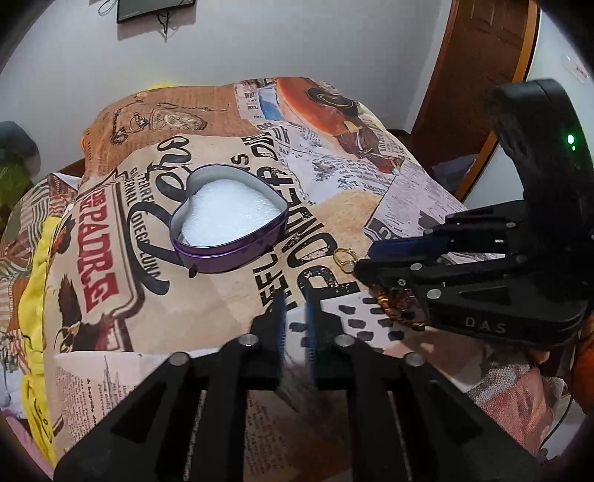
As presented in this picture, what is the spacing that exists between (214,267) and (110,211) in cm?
14.2

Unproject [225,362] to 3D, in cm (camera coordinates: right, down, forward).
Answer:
(-2.4, 4.1, 6.6)

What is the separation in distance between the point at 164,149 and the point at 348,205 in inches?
10.97

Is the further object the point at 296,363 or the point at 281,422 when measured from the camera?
the point at 296,363

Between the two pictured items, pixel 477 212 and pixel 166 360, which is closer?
pixel 166 360

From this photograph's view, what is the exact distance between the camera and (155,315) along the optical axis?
0.434 feet

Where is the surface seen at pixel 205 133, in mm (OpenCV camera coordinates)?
(-171, -197, 367)

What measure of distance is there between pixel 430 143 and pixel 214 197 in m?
2.125

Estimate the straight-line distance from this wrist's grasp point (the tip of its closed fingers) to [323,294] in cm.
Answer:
1.9

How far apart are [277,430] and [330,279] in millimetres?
101

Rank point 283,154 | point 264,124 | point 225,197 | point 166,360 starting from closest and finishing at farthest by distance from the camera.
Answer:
point 166,360 < point 225,197 < point 283,154 < point 264,124

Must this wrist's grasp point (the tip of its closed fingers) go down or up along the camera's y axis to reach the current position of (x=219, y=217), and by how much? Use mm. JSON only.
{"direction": "up", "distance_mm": 53}

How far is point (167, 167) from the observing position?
0.234 m

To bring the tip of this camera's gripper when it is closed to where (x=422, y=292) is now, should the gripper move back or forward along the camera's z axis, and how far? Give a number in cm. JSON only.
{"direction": "back", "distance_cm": 3.2}

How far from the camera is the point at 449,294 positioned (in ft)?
0.272

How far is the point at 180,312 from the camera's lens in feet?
0.467

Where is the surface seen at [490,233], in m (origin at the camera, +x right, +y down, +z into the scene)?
(0.125, -0.004, 0.109)

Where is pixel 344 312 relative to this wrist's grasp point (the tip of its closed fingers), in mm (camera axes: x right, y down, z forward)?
(29, 10, 3)

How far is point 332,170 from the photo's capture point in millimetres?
273

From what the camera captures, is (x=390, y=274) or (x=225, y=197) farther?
(x=225, y=197)

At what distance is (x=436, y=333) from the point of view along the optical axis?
0.406 ft

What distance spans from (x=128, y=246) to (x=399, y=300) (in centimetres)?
22.6

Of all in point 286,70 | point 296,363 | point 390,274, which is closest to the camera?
point 296,363

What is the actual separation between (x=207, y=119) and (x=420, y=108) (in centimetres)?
201.6

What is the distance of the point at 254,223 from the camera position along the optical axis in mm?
189

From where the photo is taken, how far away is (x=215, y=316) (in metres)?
0.148

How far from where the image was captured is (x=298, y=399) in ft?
0.297
